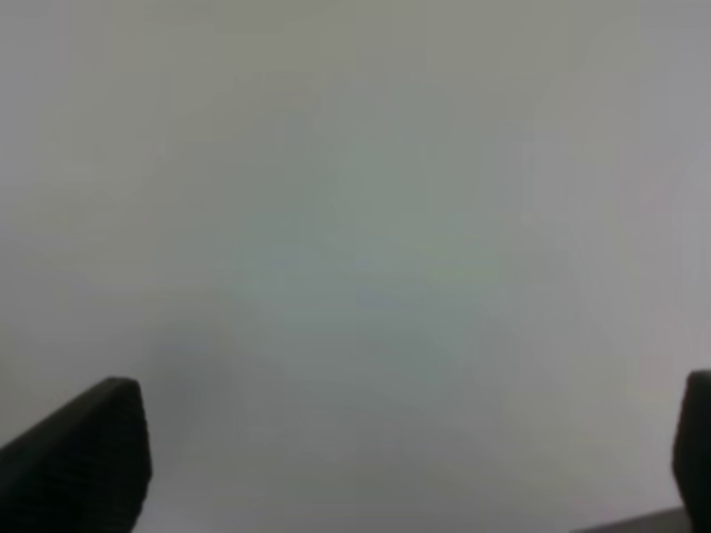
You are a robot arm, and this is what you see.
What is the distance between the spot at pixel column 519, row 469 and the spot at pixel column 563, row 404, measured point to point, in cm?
The real-world distance between the spot at pixel column 519, row 469 and the spot at pixel column 563, row 404 is approximately 2.8 centimetres.
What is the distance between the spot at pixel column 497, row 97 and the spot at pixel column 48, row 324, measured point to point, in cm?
The real-world distance between the spot at pixel column 497, row 97 and the spot at pixel column 48, row 324 is approximately 20.2 centimetres.
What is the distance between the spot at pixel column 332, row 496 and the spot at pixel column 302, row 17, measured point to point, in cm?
The real-world distance between the spot at pixel column 332, row 496 and the spot at pixel column 302, row 17 is approximately 20.0 centimetres.
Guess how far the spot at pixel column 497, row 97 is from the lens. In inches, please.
The spot at pixel column 497, row 97 appears at a camera distance of 11.1 inches.
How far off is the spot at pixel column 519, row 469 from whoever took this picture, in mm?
The estimated depth of the spot at pixel column 519, row 469 from the camera is 243 millimetres.
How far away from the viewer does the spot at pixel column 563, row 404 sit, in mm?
The camera is separated from the spot at pixel column 563, row 404 by 248 millimetres.
